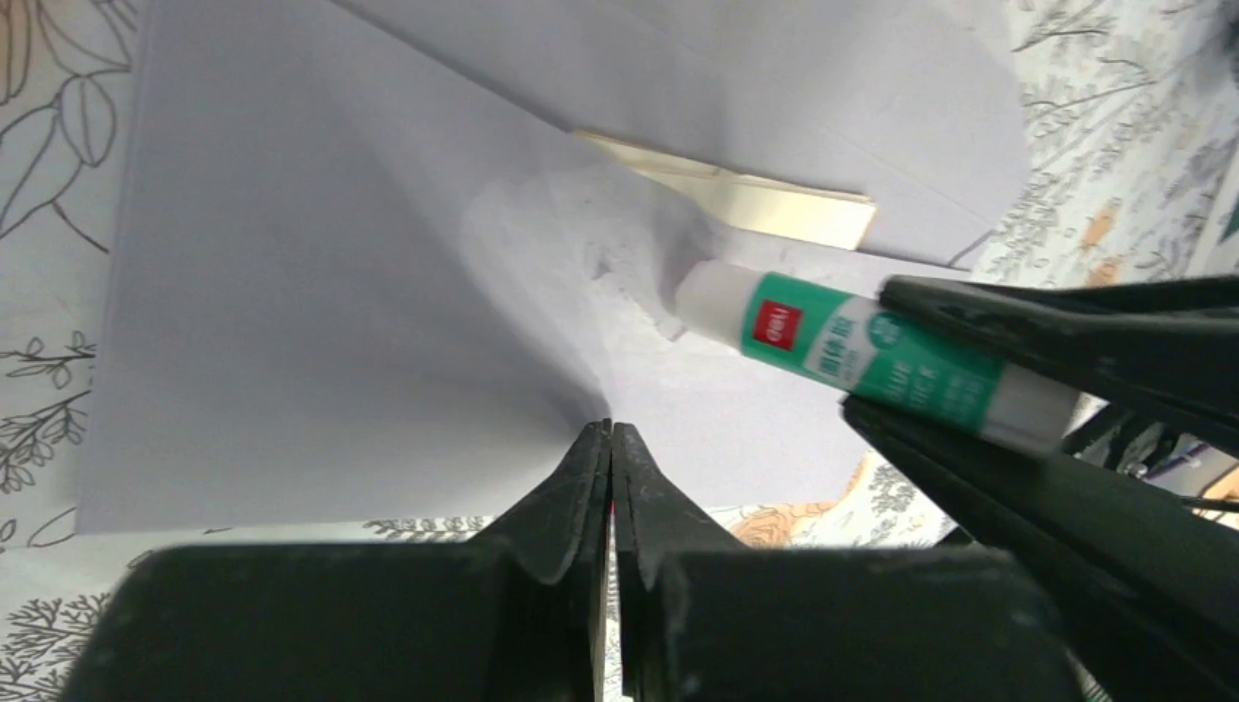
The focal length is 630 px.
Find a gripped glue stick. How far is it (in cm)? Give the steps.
Location: (798, 325)
Opposite edges: (680, 284), (1068, 418)
Apparent span = sqrt((1068 - 680)**2 + (418 - 284)**2) = 410 px
Real span ~ 7.8 cm
Distance = focal length * real span / apparent span = 630 * 7.8 / 410 = 12.0 cm
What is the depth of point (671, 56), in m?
0.12
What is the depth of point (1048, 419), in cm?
10.1
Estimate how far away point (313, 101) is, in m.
0.09
